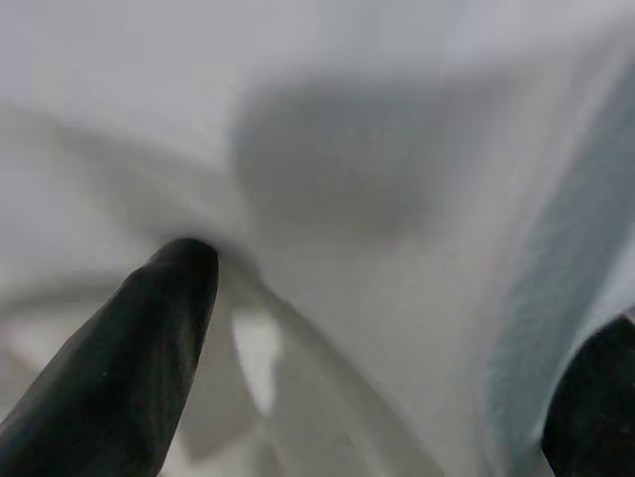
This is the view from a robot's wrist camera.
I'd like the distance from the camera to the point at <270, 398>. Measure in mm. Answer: 116 mm
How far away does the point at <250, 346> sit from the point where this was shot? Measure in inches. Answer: 4.3 in
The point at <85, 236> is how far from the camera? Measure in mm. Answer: 95 mm
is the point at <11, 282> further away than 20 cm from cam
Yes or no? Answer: no
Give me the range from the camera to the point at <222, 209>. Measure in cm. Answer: 9.0 cm
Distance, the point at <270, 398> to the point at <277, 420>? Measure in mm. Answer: 8 mm
